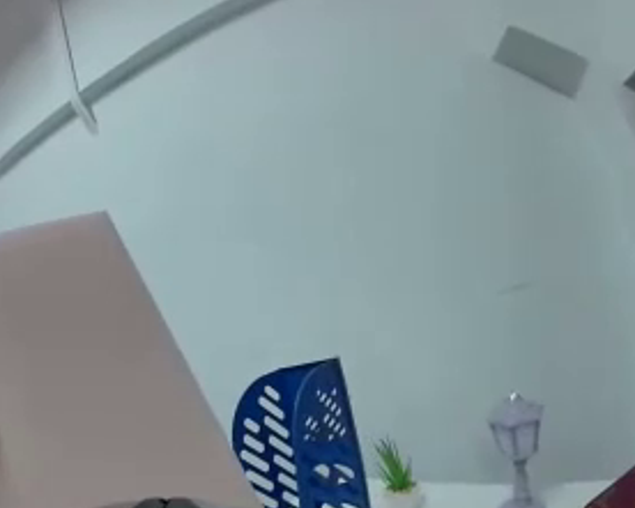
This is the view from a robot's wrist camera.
### Estimate the depth separation of the spot at [258, 394] relative to the folder at pixel [47, 394]. (in millimeters) Tell me briefly.
Approximately 205 mm.

### What's the depth to the spot at [334, 318]? (in millimeters) Tell me briefly.
Estimated at 873 mm.

### What's the distance between the spot at [21, 127] and the spot at [143, 391]? (in millimeters) Tell me briefly.
About 1462 mm apart.

### How distant is the folder at pixel [47, 394] from the file holder at pixel [307, 442]? (in millimeters) Tell me briefly.
Roughly 232 mm.

### Tell me the distance from the viewpoint to the file holder at pixel [307, 442]. (in millimeters) Tell me briefly.
The file holder at pixel [307, 442] sits about 301 mm away.

### Of the spot at [21, 127] and the spot at [143, 391], which lies nearer to the camera? Tell me briefly.
The spot at [143, 391] is closer to the camera.

### Let me know the depth of the spot at [442, 155]. (in millimeters) Tell me briefly.
Roughly 915 mm.

